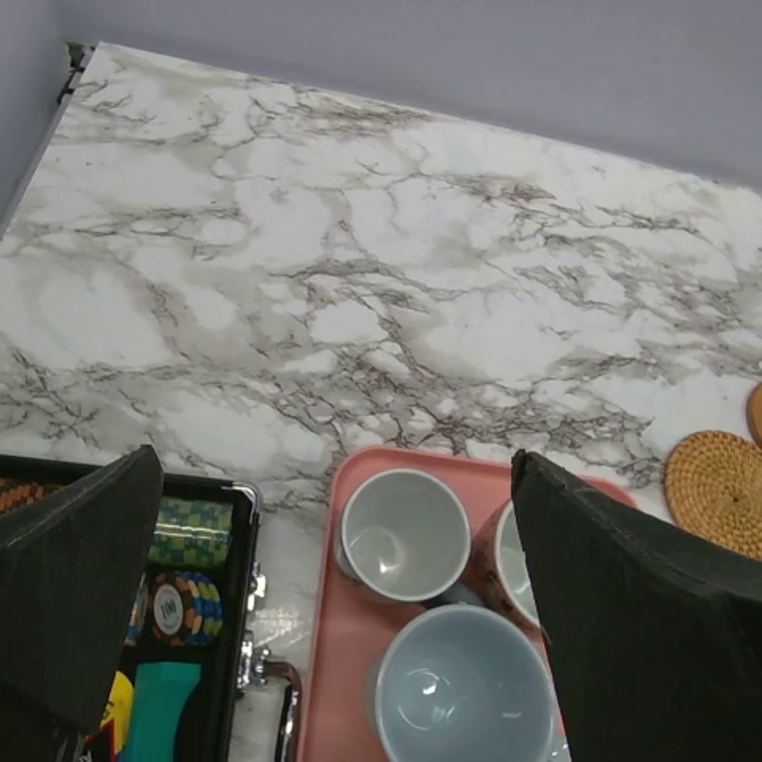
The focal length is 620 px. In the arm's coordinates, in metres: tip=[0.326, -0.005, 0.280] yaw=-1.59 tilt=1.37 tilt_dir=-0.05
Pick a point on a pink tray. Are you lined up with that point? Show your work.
Pink tray: at (354, 627)
Spot straight below the gripper: (278, 620)
Offset right in the picture ≈ 0.047 m
Offset up in the picture ≈ -0.003 m
Picture right, in the arm's axes = (cos(yaw), sin(yaw)) = (cos(-1.59), sin(-1.59)) = (-0.019, -1.000)
Picture up, in the arm's axes = (-sin(yaw), cos(yaw)) = (1.000, -0.019)
Move = offset right × picture right + offset up × picture up = 0.047 × (-0.019, -1.000) + (-0.003) × (1.000, -0.019) = (-0.004, -0.047) m
Goal = tip + move = (0.326, -0.005) + (-0.004, -0.047) = (0.322, -0.052) m
Distance to move = √((-0.004)² + (-0.047)²) = 0.047 m
Lined up (within 0.02 m)? 0.047 ≥ 0.02, so no
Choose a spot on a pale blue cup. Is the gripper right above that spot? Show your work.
Pale blue cup: at (461, 691)
Spot straight below the gripper: (278, 620)
Offset right in the picture ≈ 0.098 m
Offset up in the picture ≈ -0.040 m
Picture right, in the arm's axes = (cos(yaw), sin(yaw)) = (cos(-1.59), sin(-1.59)) = (-0.019, -1.000)
Picture up, in the arm's axes = (-sin(yaw), cos(yaw)) = (1.000, -0.019)
Move = offset right × picture right + offset up × picture up = 0.098 × (-0.019, -1.000) + (-0.040) × (1.000, -0.019) = (-0.042, -0.097) m
Goal = tip + move = (0.326, -0.005) + (-0.042, -0.097) = (0.284, -0.102) m
Distance to move = √((-0.042)² + (-0.097)²) = 0.106 m
Lined up (within 0.02 m)? 0.106 ≥ 0.02, so no
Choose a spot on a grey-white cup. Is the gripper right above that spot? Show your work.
Grey-white cup: at (400, 540)
Spot straight below the gripper: (278, 620)
Offset right in the picture ≈ 0.070 m
Offset up in the picture ≈ 0.044 m
Picture right, in the arm's axes = (cos(yaw), sin(yaw)) = (cos(-1.59), sin(-1.59)) = (-0.019, -1.000)
Picture up, in the arm's axes = (-sin(yaw), cos(yaw)) = (1.000, -0.019)
Move = offset right × picture right + offset up × picture up = 0.070 × (-0.019, -1.000) + 0.044 × (1.000, -0.019) = (0.043, -0.071) m
Goal = tip + move = (0.326, -0.005) + (0.043, -0.071) = (0.369, -0.076) m
Distance to move = √(0.043² + (-0.071)²) = 0.083 m
Lined up (within 0.02 m)? 0.083 ≥ 0.02, so no
